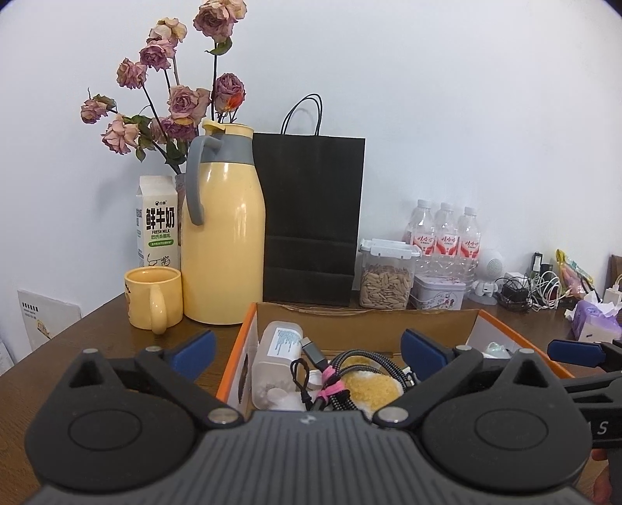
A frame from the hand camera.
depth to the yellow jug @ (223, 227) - 40.9 cm.
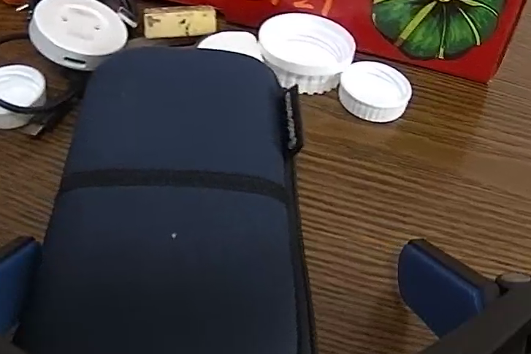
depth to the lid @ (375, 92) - 21.6 cm.
